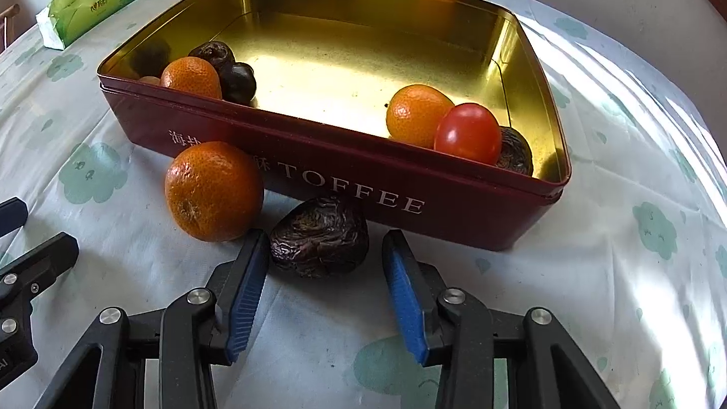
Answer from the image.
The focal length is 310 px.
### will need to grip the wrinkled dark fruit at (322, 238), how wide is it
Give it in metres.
0.035 m

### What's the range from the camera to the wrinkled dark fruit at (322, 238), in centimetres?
10.1 cm

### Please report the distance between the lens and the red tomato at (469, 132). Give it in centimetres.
10.9 cm

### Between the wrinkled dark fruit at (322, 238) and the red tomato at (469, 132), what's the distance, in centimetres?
6.8 cm

